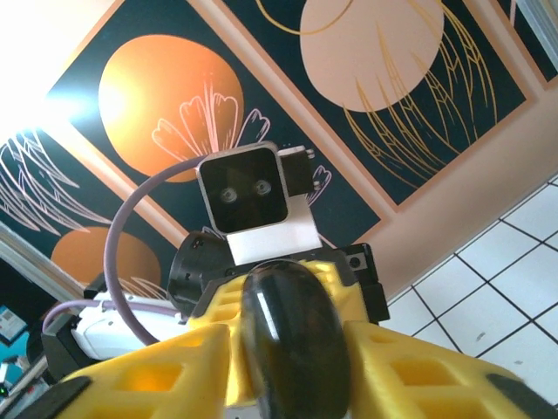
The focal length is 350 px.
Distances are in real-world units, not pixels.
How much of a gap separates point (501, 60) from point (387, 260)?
43.0cm

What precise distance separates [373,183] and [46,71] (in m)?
0.636

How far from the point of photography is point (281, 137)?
654 millimetres

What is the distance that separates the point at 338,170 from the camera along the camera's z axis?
67.7 centimetres

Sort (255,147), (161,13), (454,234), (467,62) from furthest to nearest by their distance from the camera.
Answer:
(454,234) → (467,62) → (161,13) → (255,147)

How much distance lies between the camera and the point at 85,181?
2.193 ft

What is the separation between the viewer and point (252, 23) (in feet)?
1.940

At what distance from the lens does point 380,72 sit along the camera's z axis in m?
0.626

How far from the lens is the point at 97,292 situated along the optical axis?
14.96 inches

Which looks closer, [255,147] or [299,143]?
[255,147]

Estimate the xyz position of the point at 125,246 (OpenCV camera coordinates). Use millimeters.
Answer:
(-320, 70, 714)

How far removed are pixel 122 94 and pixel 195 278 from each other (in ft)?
1.635

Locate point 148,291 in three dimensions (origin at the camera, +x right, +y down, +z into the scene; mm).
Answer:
(-283, 169, 747)

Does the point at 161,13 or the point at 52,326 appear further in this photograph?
the point at 161,13

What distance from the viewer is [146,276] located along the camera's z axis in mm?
736

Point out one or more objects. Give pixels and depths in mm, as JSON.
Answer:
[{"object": "case", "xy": [292, 341], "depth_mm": 77}]

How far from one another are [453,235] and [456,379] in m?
0.701

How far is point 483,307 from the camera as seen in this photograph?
52.0 cm
